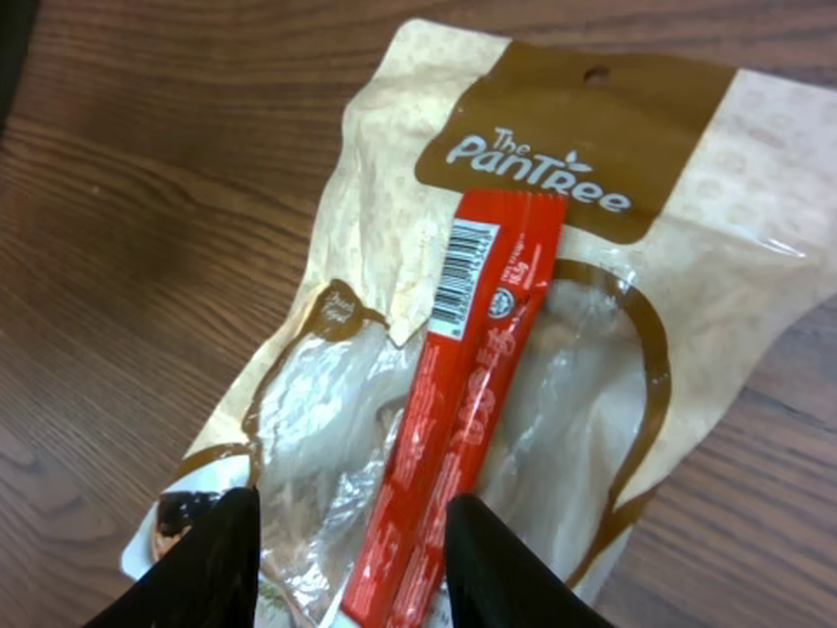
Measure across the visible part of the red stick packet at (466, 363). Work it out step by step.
True size: about 10.1 cm
Edge pixels: (409, 560), (517, 192)
Apparent size = sqrt((517 - 409)^2 + (560 - 192)^2) = 384 px
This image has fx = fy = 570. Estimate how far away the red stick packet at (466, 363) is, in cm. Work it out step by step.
Distance from the camera = focal length * true size / apparent size = 570 * 10.1 / 384 = 15.0 cm
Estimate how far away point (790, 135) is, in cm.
14.1
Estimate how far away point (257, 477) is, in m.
0.192
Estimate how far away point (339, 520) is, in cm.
17.1
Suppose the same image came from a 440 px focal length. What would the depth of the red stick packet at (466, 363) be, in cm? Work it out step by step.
Distance from the camera = focal length * true size / apparent size = 440 * 10.1 / 384 = 11.6 cm
